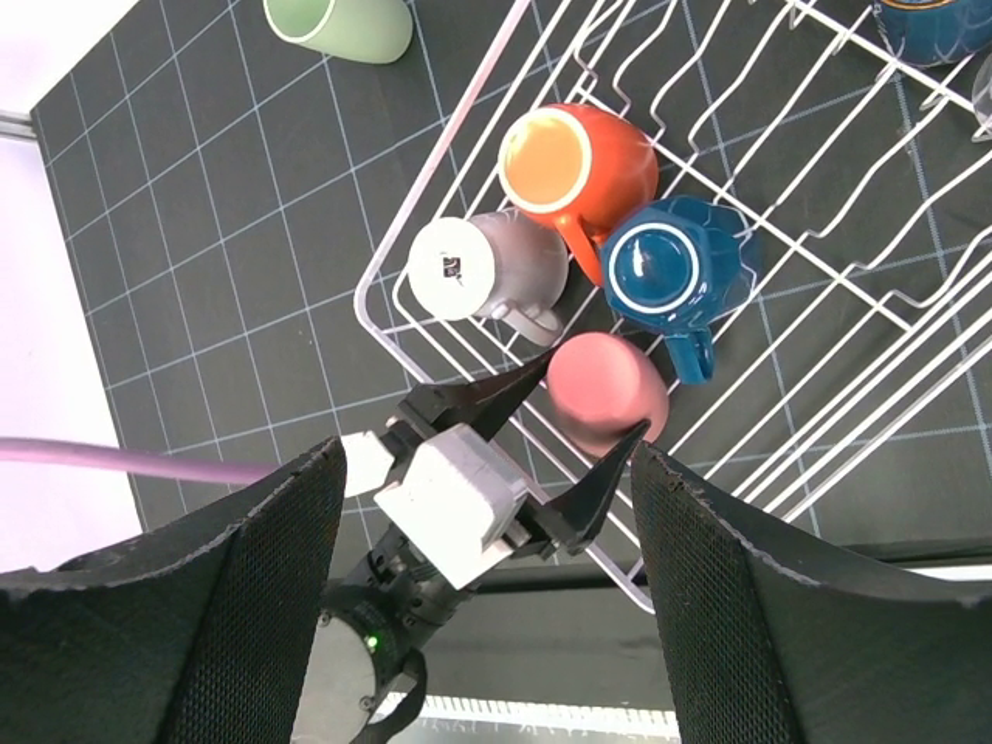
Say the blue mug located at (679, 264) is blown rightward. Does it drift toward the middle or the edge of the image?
the edge
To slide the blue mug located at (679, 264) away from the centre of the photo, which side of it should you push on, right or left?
left
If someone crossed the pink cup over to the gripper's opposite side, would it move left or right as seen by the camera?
left
